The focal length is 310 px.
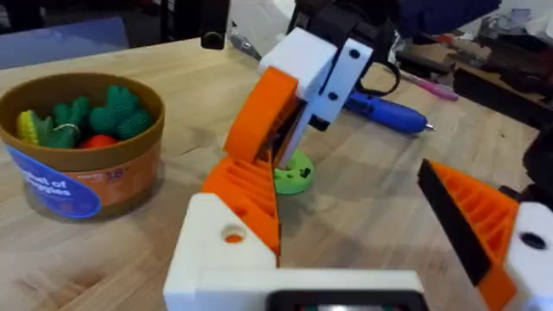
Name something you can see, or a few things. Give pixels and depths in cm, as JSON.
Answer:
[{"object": "holder", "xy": [295, 177], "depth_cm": 40.9}]

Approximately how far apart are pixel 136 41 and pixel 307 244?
2.864 metres

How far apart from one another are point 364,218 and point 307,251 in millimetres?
103

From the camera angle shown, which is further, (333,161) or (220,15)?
(333,161)

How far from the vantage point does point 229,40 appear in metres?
0.782

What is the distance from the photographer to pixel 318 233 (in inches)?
14.54

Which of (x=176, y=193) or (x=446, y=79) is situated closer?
(x=176, y=193)

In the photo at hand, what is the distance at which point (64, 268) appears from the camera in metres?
0.273

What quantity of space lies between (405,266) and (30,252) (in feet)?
1.237

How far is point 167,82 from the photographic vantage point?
1.858 feet

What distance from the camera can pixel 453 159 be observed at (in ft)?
1.912

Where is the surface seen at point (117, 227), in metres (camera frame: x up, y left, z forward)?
(-0.069, 0.157, 0.316)

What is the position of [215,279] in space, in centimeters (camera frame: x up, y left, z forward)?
(-3.4, 1.7, 9.0)

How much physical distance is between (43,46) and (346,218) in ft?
4.775

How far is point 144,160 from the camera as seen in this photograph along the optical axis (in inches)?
11.93

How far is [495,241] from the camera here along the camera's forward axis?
0.378 ft

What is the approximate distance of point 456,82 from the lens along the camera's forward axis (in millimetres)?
1482

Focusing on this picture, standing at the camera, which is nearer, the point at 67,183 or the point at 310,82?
the point at 310,82
